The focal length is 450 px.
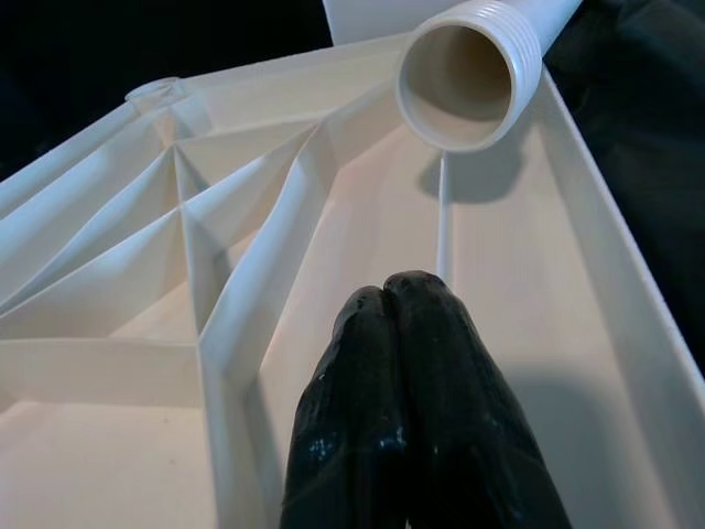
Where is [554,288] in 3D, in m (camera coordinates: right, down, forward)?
(0.060, 0.009, 0.132)

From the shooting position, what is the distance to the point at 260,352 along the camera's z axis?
13.5 centimetres

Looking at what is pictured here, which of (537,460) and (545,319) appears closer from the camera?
(537,460)

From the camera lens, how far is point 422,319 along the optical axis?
7.1 centimetres

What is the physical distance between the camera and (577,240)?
0.466ft

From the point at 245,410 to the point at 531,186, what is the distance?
128 mm

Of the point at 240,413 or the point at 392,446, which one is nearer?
the point at 392,446

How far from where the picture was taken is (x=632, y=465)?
9.5cm

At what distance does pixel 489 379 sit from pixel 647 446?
61 mm

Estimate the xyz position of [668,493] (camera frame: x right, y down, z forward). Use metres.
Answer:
(0.063, 0.047, 0.089)

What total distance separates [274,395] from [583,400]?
80 millimetres

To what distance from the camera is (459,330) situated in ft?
0.227

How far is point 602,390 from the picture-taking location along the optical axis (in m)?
0.108

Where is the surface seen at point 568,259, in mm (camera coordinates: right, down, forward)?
(67, 0, 138)

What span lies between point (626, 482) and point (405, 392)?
0.064 metres

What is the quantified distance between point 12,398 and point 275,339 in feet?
0.285

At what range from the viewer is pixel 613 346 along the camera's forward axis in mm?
114

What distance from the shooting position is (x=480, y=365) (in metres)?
0.063

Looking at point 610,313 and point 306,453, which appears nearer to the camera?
point 306,453

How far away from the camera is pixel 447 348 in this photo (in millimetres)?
65
